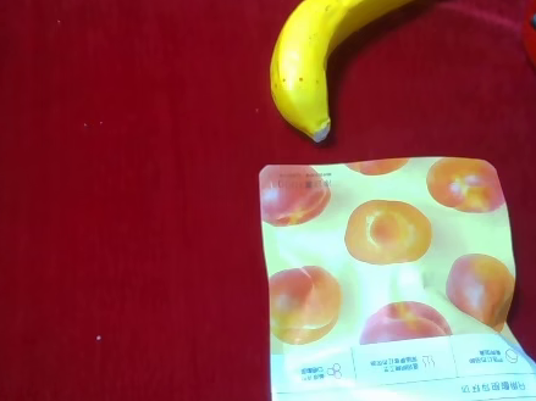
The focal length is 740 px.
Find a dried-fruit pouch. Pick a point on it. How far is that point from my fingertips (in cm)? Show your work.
Where the fingertips would meet: at (268, 391), depth ≈ 12.4 cm
Dried-fruit pouch: at (409, 396), depth ≈ 35.0 cm
Forward = object depth - fingertip depth = 35.0 - 12.4 = 22.6 cm
Right of the fingertips ≈ 7.3 cm
Down from the fingertips ≈ 5.7 cm
Total distance = √(forward² + right² + down²) = √(22.6² + 7.3² + 5.7²) = 24.4 cm
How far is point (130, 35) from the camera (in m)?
0.483
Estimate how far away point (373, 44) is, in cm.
48.8
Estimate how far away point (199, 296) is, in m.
0.390
